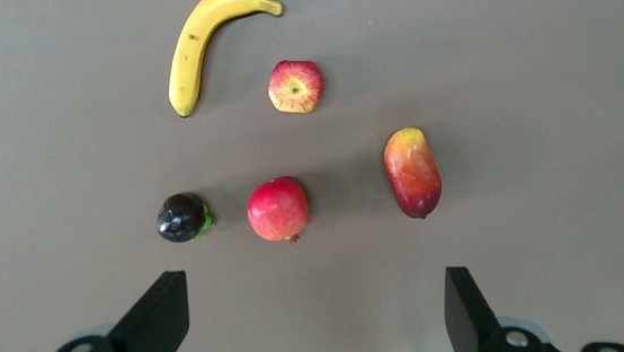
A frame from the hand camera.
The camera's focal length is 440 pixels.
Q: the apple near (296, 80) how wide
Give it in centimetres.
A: 6.4
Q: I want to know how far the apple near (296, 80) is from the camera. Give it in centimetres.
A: 51.1
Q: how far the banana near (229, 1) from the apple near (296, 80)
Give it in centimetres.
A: 12.4
